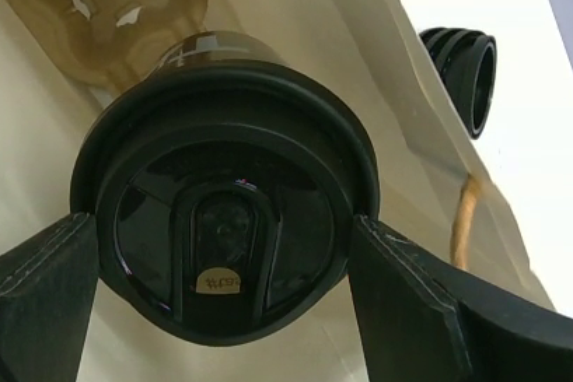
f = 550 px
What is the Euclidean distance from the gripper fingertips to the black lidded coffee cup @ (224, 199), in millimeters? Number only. 9
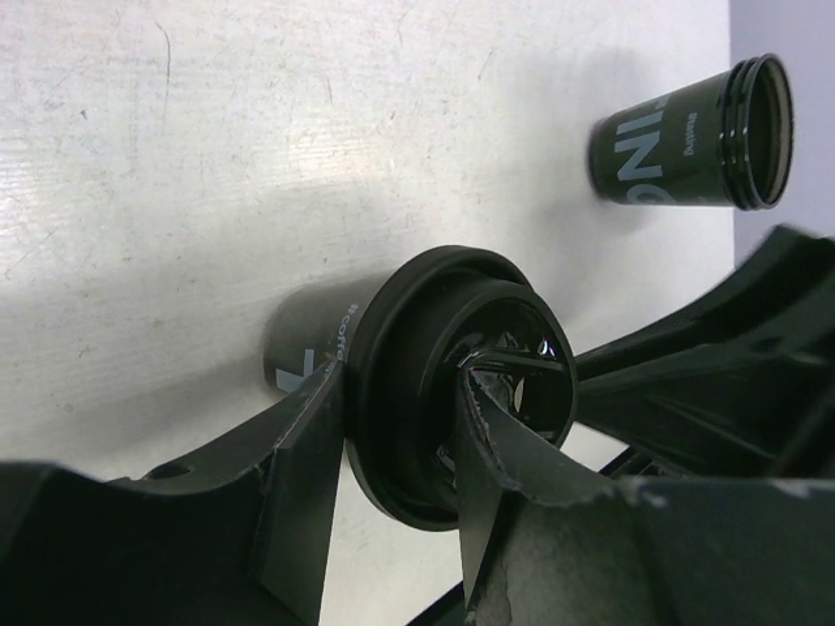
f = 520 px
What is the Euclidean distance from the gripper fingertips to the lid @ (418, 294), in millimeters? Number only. 25
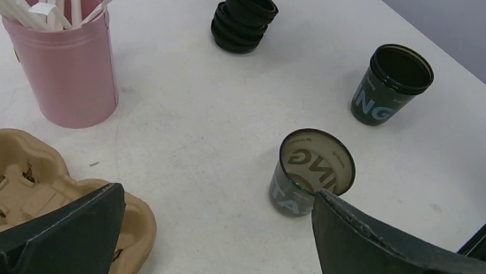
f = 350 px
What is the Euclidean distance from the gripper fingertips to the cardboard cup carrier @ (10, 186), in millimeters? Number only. 320
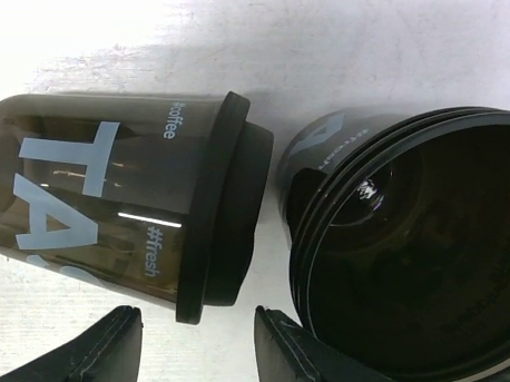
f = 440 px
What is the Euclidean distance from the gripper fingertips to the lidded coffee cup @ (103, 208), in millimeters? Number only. 43
